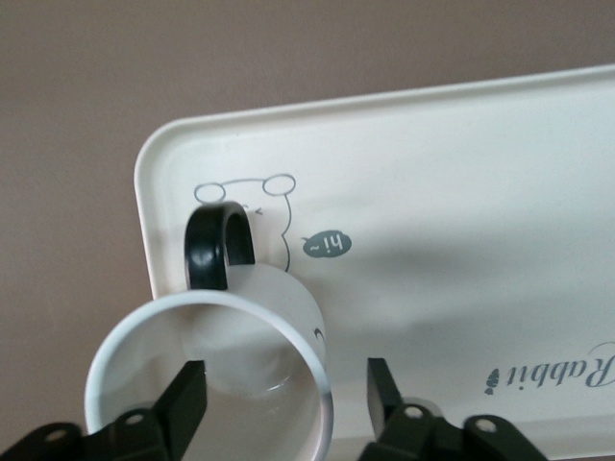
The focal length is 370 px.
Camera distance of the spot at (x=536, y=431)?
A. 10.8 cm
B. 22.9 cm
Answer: B. 22.9 cm
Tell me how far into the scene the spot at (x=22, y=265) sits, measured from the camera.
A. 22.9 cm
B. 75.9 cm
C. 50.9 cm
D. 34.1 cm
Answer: A. 22.9 cm
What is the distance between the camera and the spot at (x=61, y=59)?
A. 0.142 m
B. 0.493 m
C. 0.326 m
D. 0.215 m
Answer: D. 0.215 m
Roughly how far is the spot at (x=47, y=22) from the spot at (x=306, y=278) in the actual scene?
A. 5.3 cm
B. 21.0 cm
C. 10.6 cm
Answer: B. 21.0 cm
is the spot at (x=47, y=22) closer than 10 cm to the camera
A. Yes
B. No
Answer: B. No
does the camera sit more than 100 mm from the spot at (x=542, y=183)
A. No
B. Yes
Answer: B. Yes
